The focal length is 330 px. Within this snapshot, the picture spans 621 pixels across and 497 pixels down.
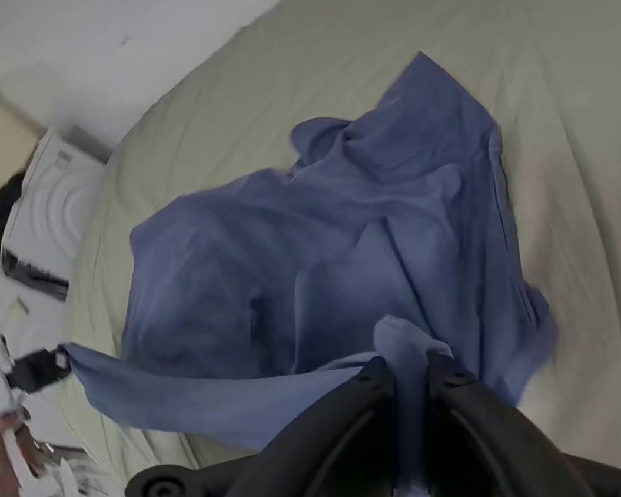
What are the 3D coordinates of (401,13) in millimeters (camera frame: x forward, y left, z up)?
(372, -106, 324)

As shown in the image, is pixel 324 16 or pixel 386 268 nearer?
pixel 386 268

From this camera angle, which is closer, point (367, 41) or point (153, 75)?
point (367, 41)

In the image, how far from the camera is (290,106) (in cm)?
43.5

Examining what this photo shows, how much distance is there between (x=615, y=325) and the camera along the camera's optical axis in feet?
0.444

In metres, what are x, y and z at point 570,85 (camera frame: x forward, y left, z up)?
(0.190, -0.203, 0.134)

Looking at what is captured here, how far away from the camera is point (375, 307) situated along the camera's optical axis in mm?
230

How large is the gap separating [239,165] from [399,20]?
0.971 ft

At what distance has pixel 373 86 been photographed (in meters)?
0.340

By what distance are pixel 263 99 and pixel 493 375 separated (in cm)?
49.6

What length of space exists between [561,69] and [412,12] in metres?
0.243

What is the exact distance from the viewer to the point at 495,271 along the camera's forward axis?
0.623 ft

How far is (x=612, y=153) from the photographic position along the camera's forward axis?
15.7cm

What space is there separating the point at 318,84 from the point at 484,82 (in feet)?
0.770

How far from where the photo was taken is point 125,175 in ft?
3.138

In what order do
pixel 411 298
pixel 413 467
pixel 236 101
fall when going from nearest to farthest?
pixel 413 467 → pixel 411 298 → pixel 236 101

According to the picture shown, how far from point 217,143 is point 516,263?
1.636ft

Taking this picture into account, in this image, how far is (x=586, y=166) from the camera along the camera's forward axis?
0.556 ft

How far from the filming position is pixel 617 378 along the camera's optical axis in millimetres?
126

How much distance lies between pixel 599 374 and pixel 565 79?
9.21 inches

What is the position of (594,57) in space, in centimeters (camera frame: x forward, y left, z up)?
(17.7, -23.1, 16.5)

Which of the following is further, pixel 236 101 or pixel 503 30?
pixel 236 101

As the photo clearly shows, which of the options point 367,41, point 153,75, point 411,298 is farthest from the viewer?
point 153,75
